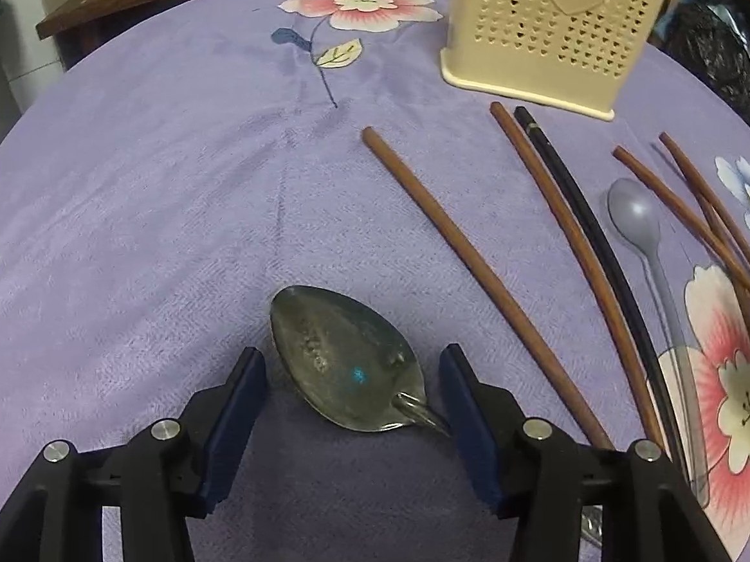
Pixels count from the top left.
If my eyes are on the lilac plastic spoon at x=635, y=213 and I'm where the camera is, should I glance right or left to spot the metal spoon at x=345, y=368? -> left
To get the cream perforated cutlery holder at x=556, y=7 out of the picture by the shortest sideways route, do I slide it right or left? -> right
To tow the cream perforated cutlery holder at x=556, y=7 further from the centre of the photo, which side of it should the rope be tied to, left or right? -> right
